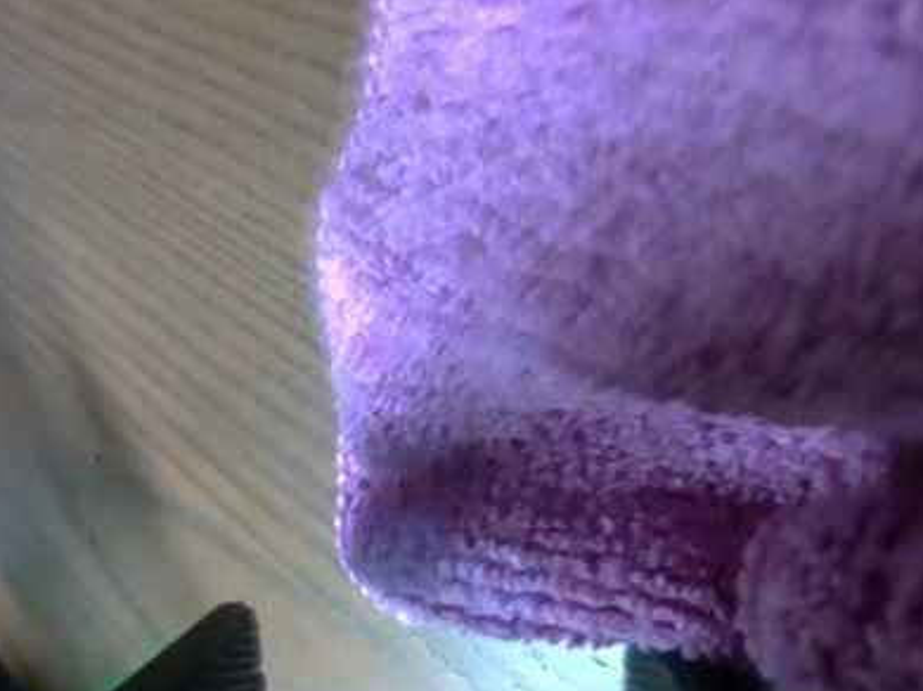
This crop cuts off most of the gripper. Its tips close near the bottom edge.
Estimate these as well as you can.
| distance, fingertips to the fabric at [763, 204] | 64 millimetres |
